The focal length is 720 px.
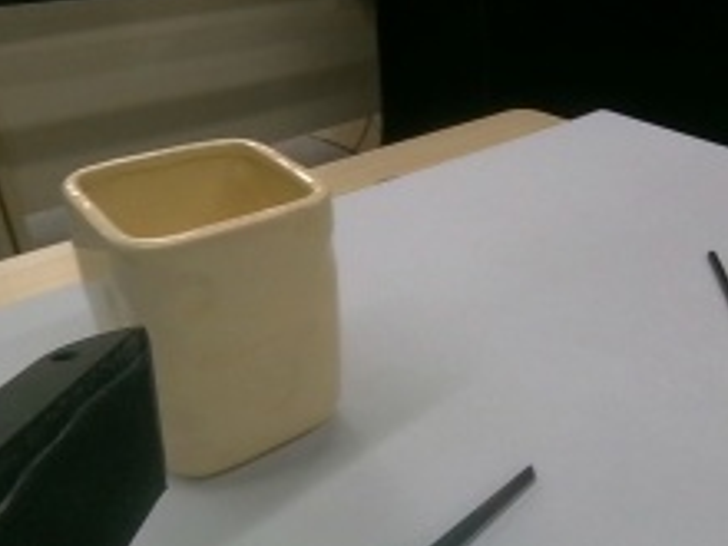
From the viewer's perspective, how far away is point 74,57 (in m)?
1.437

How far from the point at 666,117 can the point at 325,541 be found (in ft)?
3.779

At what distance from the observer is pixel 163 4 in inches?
59.61

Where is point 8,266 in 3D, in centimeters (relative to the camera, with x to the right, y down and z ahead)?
(-23.2, -0.4, 49.0)

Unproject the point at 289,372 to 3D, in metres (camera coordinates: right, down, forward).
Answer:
(-0.029, 0.040, 0.286)

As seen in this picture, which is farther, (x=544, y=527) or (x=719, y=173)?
(x=719, y=173)

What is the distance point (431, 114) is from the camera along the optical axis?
1580 mm

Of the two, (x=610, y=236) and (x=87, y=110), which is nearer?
(x=610, y=236)

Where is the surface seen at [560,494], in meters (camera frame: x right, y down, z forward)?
(0.079, 0.089, 0.277)

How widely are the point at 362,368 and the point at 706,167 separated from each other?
1.252 feet

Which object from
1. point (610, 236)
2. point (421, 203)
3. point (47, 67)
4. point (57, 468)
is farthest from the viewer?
point (47, 67)

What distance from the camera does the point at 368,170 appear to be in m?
0.628

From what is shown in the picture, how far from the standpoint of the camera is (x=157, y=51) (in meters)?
1.541

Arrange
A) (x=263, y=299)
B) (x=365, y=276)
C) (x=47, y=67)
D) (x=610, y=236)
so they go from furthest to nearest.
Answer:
(x=47, y=67)
(x=610, y=236)
(x=365, y=276)
(x=263, y=299)

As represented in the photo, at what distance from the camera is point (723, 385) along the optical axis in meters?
0.334

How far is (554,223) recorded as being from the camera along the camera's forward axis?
488 mm

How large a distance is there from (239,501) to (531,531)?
0.113 meters

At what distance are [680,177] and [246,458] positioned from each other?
1.392ft

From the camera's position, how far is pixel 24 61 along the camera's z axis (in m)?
1.380

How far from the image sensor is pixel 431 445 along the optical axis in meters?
0.305

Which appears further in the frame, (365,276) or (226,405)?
(365,276)

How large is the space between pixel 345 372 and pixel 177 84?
1385 millimetres

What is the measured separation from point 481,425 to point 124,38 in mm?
1392
